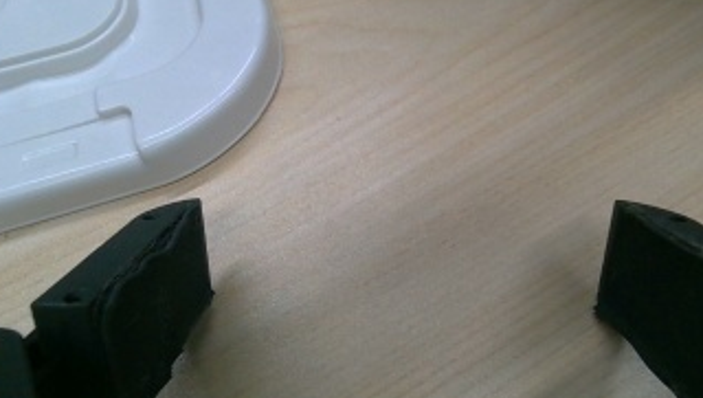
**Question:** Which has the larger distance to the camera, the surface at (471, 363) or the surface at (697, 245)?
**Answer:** The surface at (471, 363).

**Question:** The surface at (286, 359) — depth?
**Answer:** Approx. 9.7 cm.

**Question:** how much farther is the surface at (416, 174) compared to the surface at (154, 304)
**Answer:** Approx. 4.4 cm.

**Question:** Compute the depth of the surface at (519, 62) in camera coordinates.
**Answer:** Approx. 13.3 cm.

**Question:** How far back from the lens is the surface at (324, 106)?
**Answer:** Approx. 12.7 cm.

